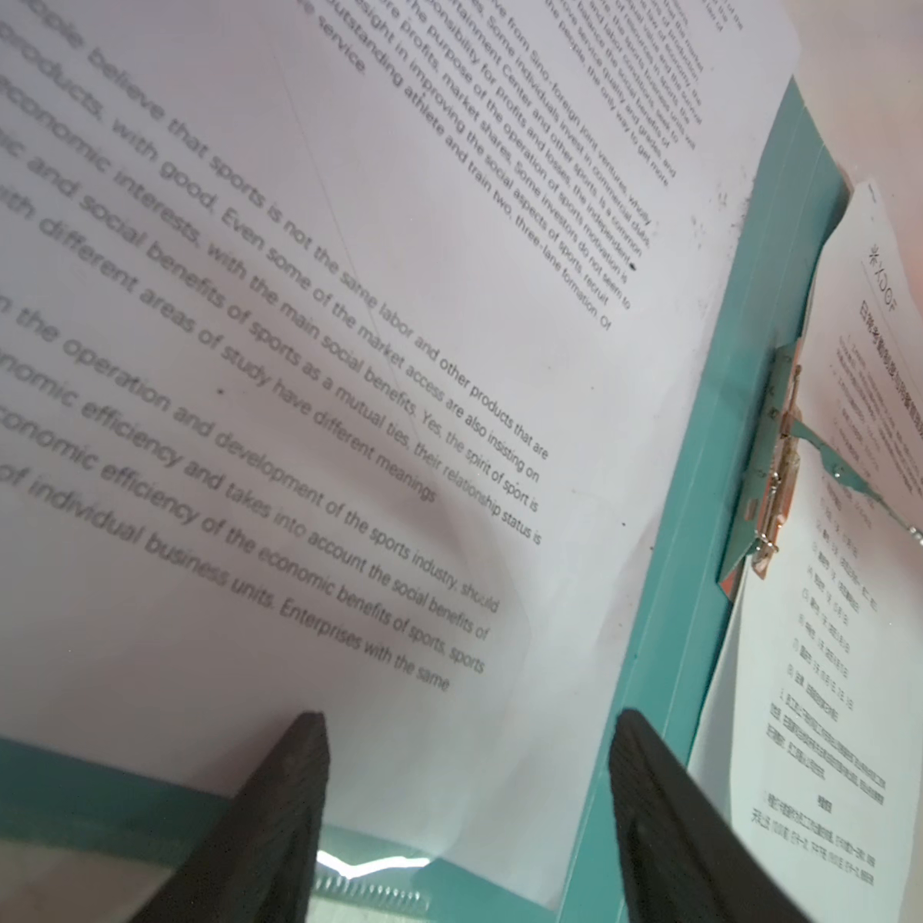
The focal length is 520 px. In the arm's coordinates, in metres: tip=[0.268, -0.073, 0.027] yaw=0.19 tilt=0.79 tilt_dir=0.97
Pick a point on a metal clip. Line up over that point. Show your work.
Metal clip: at (776, 471)
Going straight down, the gripper lands at: (406, 717)
Offset right in the picture ≈ 0.150 m
Offset up in the picture ≈ 0.051 m
Picture right, in the arm's axes = (cos(yaw), sin(yaw)) = (cos(0.19), sin(0.19)) = (0.982, 0.189)
Picture up, in the arm's axes = (-sin(yaw), cos(yaw)) = (-0.189, 0.982)
Move = offset right · picture right + offset up · picture up = 0.150 · (0.982, 0.189) + 0.051 · (-0.189, 0.982) = (0.138, 0.078) m
Goal = tip + move = (0.268, -0.073) + (0.138, 0.078) = (0.406, 0.005) m
Length of the move = √(0.138² + 0.078²) = 0.159 m
Lined up to begin with (within 0.02 m)? 0.159 ≥ 0.02, so no
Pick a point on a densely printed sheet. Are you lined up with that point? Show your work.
Densely printed sheet: at (195, 359)
Going straight down, the gripper lands at: (406, 717)
Offset right in the picture ≈ -0.041 m
Offset up in the picture ≈ 0.065 m
Picture right, in the arm's axes = (cos(yaw), sin(yaw)) = (cos(0.19), sin(0.19)) = (0.982, 0.189)
Picture up, in the arm's axes = (-sin(yaw), cos(yaw)) = (-0.189, 0.982)
Move = offset right · picture right + offset up · picture up = -0.041 · (0.982, 0.189) + 0.065 · (-0.189, 0.982) = (-0.053, 0.056) m
Goal = tip + move = (0.268, -0.073) + (-0.053, 0.056) = (0.215, -0.017) m
Length of the move = √((-0.053)² + 0.056²) = 0.077 m
Lined up (within 0.02 m)? 0.077 ≥ 0.02, so no
